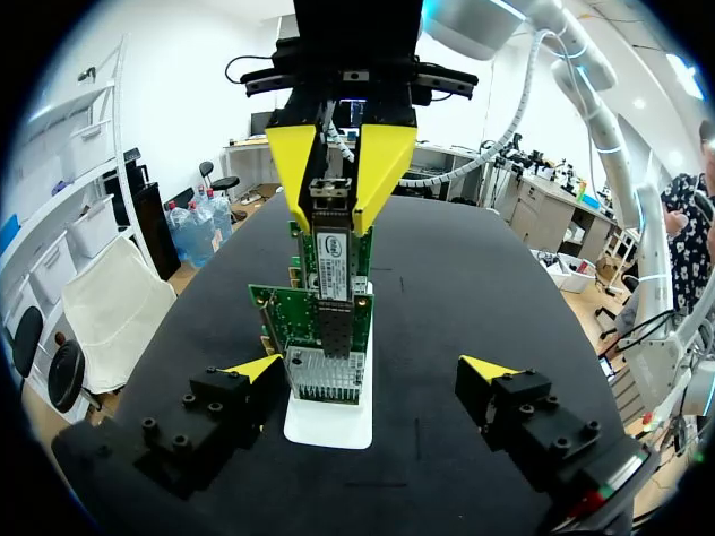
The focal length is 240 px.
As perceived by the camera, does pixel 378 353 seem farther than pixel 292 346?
Yes

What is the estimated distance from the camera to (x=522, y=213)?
5.512 feet

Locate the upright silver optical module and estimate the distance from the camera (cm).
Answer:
(334, 250), 9.4 cm

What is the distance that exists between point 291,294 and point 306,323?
0.021 m

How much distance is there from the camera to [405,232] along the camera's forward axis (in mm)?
493

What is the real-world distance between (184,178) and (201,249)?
3.028 feet

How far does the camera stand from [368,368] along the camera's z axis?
0.779ft

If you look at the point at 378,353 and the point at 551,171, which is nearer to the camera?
the point at 378,353

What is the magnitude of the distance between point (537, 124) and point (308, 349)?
3506mm

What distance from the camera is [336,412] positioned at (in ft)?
0.636

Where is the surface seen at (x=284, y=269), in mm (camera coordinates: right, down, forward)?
(-118, 2, 374)

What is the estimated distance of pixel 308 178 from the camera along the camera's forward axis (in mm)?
98

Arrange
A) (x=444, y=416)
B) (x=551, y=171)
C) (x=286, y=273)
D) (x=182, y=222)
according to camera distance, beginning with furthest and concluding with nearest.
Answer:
1. (x=551, y=171)
2. (x=182, y=222)
3. (x=286, y=273)
4. (x=444, y=416)

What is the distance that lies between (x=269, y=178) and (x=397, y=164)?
3.512 metres

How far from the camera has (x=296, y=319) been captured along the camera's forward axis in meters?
0.127

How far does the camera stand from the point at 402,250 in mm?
436

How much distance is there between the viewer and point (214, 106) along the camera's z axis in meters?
1.789

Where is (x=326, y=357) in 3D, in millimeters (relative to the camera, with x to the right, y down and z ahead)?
(-20, 56, 140)
